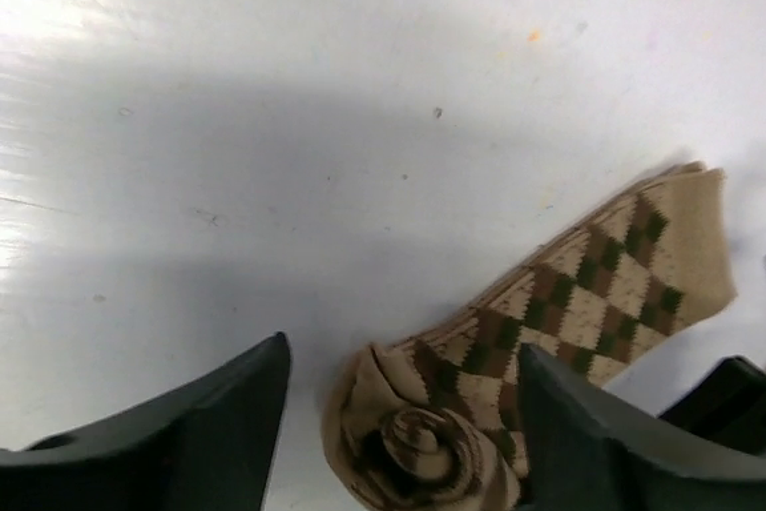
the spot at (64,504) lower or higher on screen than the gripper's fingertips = lower
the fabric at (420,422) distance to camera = 0.17 meters
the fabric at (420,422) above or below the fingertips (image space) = below
